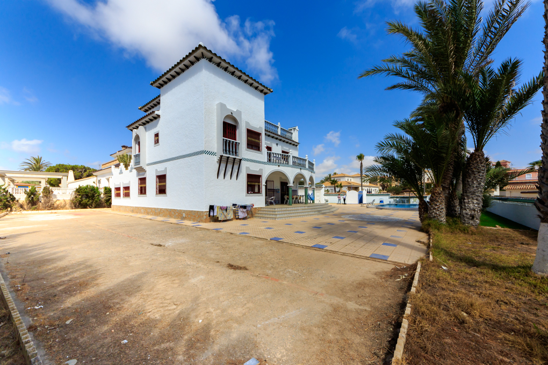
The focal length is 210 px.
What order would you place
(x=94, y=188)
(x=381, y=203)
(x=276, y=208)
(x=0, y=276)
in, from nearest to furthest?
(x=0, y=276)
(x=276, y=208)
(x=94, y=188)
(x=381, y=203)

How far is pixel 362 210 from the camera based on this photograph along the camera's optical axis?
1991 cm

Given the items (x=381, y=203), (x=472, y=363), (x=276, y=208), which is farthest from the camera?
(x=381, y=203)

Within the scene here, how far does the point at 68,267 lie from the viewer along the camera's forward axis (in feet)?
15.3

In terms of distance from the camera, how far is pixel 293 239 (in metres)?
7.29

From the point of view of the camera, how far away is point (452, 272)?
13.9ft

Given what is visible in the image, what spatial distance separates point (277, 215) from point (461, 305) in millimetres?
10347

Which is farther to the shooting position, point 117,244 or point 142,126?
point 142,126

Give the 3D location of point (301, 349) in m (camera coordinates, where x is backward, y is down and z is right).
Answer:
(-2.20, 1.77, 0.29)

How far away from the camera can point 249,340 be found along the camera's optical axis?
7.71 feet

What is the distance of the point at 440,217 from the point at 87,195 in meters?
29.7

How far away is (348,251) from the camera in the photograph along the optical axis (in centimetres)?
586

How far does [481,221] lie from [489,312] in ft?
44.6

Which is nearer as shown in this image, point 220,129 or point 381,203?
point 220,129

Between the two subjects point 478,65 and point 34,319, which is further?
point 478,65

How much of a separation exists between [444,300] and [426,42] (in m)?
10.6

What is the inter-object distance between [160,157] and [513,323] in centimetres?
1641

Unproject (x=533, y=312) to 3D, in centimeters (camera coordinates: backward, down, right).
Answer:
(-279, 175, 347)

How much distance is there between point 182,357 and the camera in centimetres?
207

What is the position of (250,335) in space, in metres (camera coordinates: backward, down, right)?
(-2.43, 1.78, -0.28)

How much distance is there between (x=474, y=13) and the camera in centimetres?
806

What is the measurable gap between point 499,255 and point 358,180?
213 ft

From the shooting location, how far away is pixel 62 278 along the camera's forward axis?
13.4 feet
